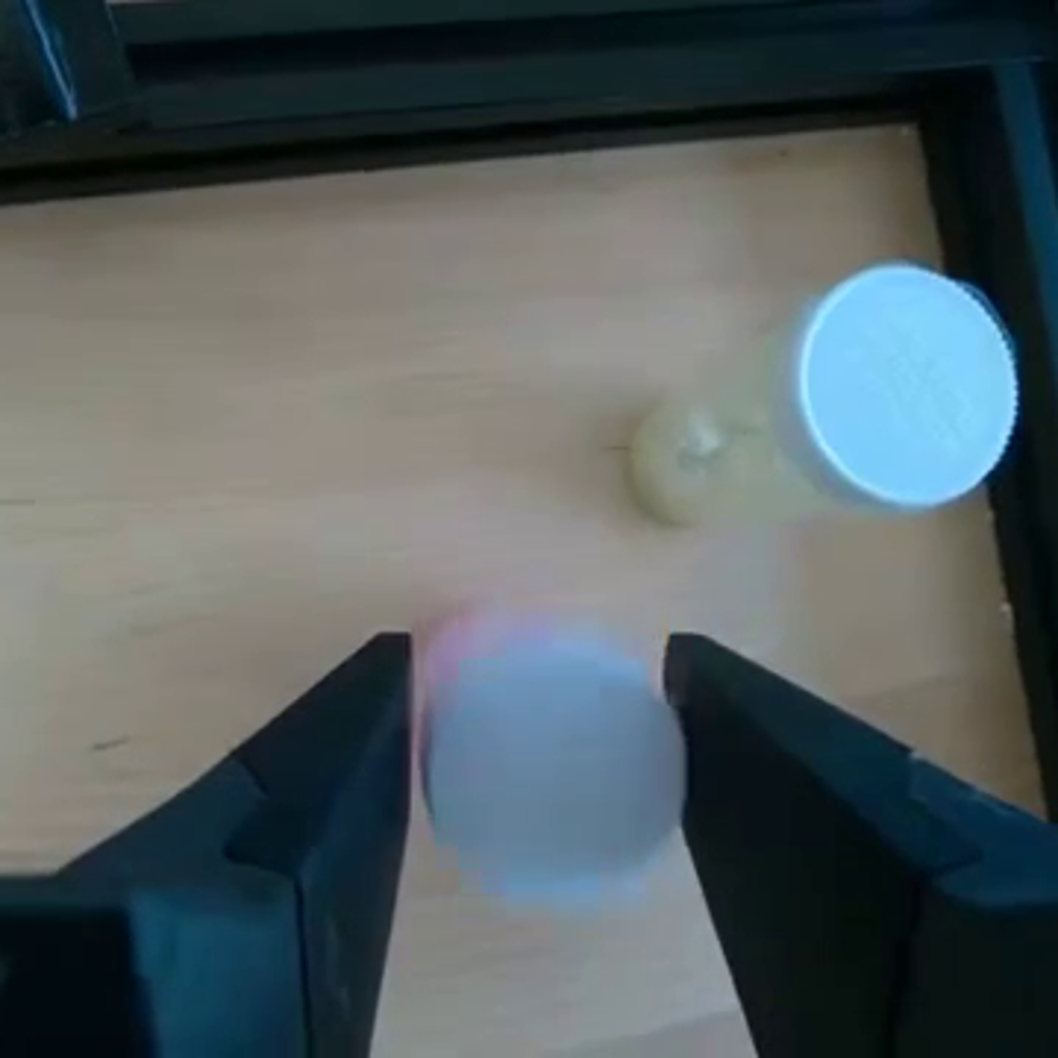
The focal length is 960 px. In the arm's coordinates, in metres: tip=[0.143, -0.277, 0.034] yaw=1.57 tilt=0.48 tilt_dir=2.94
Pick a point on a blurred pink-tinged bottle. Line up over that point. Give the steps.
Blurred pink-tinged bottle: pixel (542, 771)
Going straight down, the gripper lands at: (544, 687)
Gap right in the image ≈ -0.003 m
Gap up in the image ≈ -0.007 m
Image right, in the arm's axes = (cos(yaw), sin(yaw)) = (cos(1.57), sin(1.57)) = (0.001, 1.000)
Image up, in the arm's axes = (-sin(yaw), cos(yaw)) = (-1.000, 0.001)
Move = gap right × image right + gap up × image up = -0.003 × (0.001, 1.000) + (-0.007) × (-1.000, 0.001) = (0.007, -0.003) m
Goal = tip + move = (0.143, -0.277) + (0.007, -0.003) = (0.150, -0.280) m
Distance to move = √(0.007² + (-0.003)²) = 0.008 m
Lined up already (within 0.02 m)? 0.008 < 0.02, so yes
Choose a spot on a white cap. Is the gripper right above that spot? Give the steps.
White cap: pixel (900, 389)
Going straight down, the gripper lands at: (544, 687)
Gap right in the image ≈ 0.037 m
Gap up in the image ≈ 0.033 m
Image right, in the arm's axes = (cos(yaw), sin(yaw)) = (cos(1.57), sin(1.57)) = (0.001, 1.000)
Image up, in the arm's axes = (-sin(yaw), cos(yaw)) = (-1.000, 0.001)
Move = gap right × image right + gap up × image up = 0.037 × (0.001, 1.000) + 0.033 × (-1.000, 0.001) = (-0.033, 0.037) m
Goal = tip + move = (0.143, -0.277) + (-0.033, 0.037) = (0.110, -0.240) m
Distance to move = √((-0.033)² + 0.037²) = 0.050 m
Lined up (within 0.02 m)? 0.050 ≥ 0.02, so no
